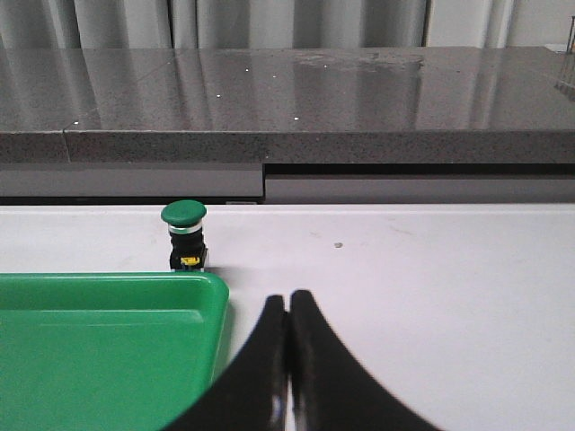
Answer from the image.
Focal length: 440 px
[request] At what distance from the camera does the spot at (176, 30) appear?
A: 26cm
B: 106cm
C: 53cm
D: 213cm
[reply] B
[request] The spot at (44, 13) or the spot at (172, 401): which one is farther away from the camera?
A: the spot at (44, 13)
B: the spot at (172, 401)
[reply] A
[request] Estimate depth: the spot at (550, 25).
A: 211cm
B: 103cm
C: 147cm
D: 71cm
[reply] B
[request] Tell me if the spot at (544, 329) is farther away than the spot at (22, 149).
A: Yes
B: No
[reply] B
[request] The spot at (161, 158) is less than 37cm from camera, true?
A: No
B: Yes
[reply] A
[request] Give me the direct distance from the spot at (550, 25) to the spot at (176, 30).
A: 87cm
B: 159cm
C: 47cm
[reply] A
